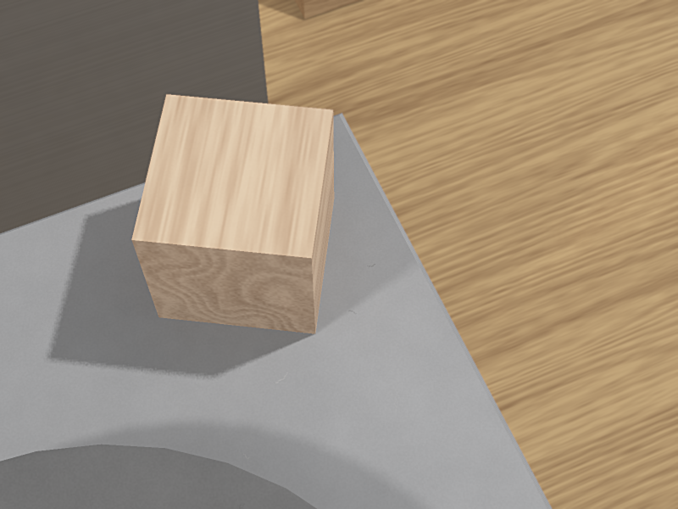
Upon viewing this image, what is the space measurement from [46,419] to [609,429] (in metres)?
0.94

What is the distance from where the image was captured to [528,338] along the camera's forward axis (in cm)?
125.2

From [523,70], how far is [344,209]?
1.10m

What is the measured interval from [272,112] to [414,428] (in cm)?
11.4

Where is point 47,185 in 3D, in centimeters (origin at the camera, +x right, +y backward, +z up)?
(-16.3, -59.7, 3.9)

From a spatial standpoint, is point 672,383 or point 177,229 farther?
point 672,383

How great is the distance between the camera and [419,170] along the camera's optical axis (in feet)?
4.48

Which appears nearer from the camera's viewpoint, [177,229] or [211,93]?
[177,229]

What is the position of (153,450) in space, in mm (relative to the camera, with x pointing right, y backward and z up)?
(-56, -325, -60)

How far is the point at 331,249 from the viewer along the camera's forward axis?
15.23 inches

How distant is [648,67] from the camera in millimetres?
1443

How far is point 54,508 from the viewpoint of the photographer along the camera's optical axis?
1.062ft

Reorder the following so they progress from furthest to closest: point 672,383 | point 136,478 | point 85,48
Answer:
1. point 672,383
2. point 85,48
3. point 136,478

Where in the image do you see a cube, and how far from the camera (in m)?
(237, 213), 0.330 m

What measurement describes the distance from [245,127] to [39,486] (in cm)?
12.8

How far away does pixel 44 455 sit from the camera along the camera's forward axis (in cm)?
32.4

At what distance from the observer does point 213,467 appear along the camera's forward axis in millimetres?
323

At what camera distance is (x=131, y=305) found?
376 millimetres
